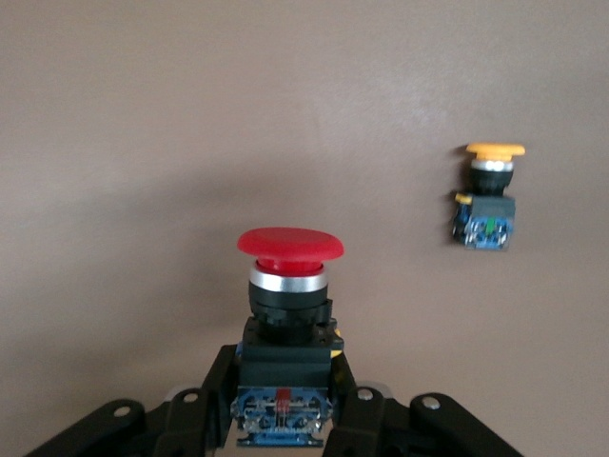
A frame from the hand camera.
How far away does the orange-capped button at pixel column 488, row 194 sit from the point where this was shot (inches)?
Approximately 10.5 in
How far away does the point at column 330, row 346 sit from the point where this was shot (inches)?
Approximately 5.2 in
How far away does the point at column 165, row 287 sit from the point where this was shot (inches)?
Approximately 12.2 in
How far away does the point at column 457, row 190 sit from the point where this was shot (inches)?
Approximately 11.4 in
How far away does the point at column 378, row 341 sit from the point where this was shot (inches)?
Approximately 12.5 in
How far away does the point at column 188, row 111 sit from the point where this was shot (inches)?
Approximately 11.0 in
